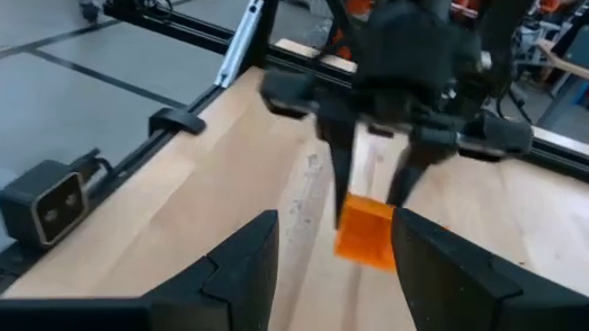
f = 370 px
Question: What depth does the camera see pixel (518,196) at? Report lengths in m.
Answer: 0.501 meters

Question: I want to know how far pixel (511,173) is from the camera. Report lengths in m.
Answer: 0.553 meters

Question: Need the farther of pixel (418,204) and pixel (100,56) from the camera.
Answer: pixel (100,56)

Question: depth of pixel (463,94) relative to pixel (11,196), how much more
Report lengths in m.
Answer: 0.250 meters

